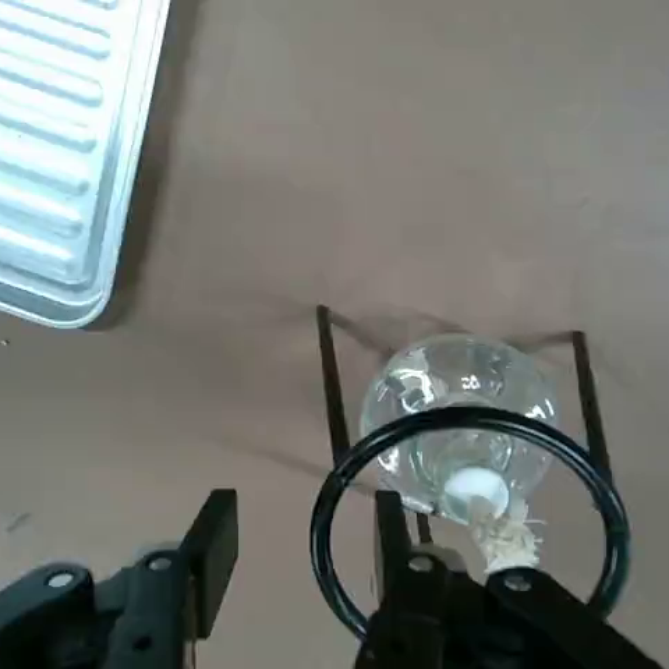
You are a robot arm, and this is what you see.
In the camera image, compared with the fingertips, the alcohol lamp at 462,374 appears higher.
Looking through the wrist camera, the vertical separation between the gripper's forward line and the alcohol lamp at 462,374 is 31mm up.
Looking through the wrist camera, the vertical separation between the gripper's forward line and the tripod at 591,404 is 11mm up.
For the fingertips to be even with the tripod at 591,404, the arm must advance 91mm.
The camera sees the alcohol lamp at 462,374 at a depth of 210mm.
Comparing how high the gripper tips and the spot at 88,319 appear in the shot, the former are lower.
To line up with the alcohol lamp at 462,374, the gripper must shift right.
